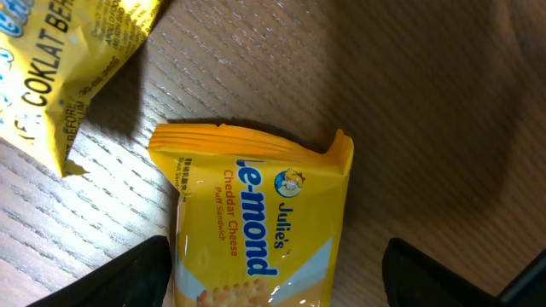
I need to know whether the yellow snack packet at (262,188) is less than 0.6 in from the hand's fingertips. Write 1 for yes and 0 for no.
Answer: 0
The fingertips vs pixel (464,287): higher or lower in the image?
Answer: higher
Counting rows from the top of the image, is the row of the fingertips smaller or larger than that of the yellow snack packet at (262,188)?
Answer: larger
